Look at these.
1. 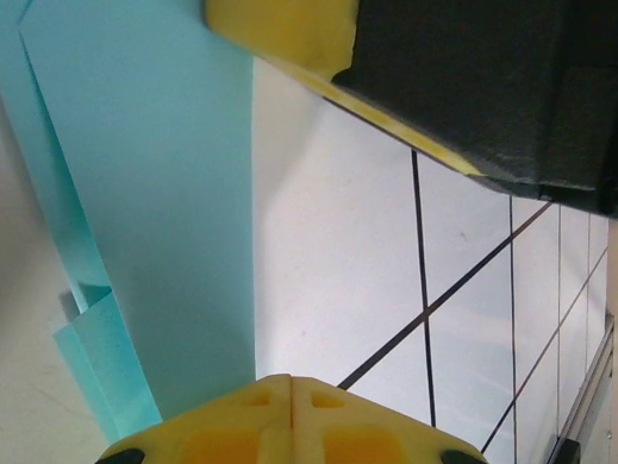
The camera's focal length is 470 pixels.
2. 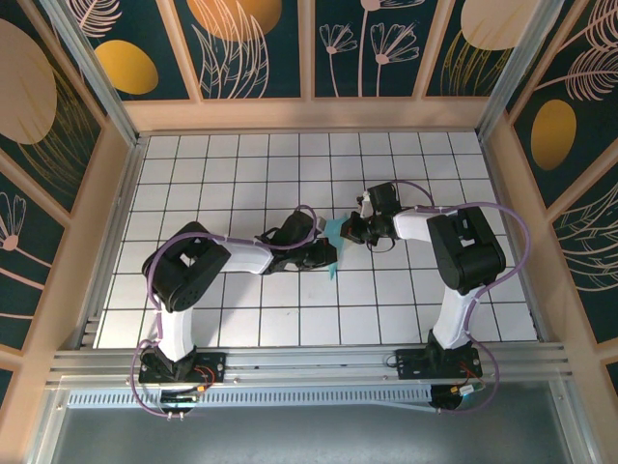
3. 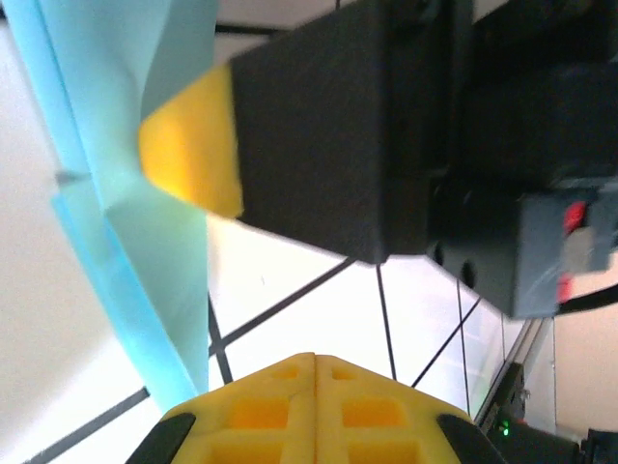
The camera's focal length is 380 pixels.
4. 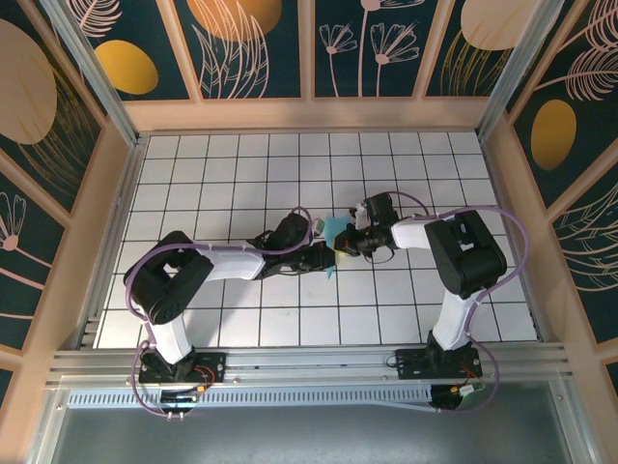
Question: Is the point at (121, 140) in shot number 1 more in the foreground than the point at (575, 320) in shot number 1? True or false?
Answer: true

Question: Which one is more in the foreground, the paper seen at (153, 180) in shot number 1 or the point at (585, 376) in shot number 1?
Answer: the paper seen at (153, 180) in shot number 1

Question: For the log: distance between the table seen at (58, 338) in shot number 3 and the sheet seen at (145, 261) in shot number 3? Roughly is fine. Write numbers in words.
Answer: three centimetres

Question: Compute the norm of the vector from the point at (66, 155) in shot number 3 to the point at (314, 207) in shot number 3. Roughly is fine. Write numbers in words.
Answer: six centimetres

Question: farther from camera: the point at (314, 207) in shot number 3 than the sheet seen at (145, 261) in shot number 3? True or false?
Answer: false

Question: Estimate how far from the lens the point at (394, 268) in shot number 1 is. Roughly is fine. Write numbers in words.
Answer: sixteen centimetres

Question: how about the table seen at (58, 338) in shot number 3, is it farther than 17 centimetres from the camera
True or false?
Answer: false

